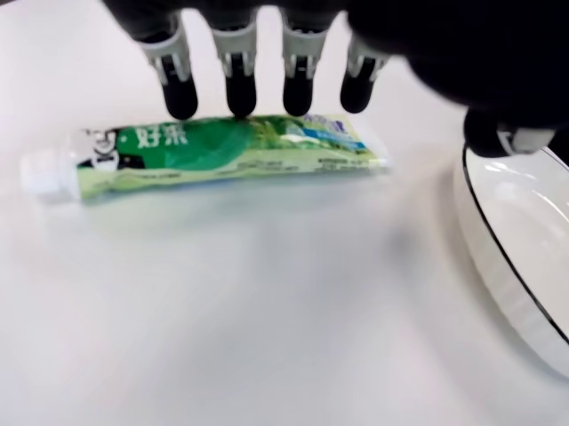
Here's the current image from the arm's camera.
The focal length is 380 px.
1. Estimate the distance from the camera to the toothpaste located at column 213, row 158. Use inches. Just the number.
6.2
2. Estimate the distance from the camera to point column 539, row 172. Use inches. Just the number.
9.2
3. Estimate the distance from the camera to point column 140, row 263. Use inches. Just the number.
5.5
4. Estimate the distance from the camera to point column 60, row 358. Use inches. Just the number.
4.2
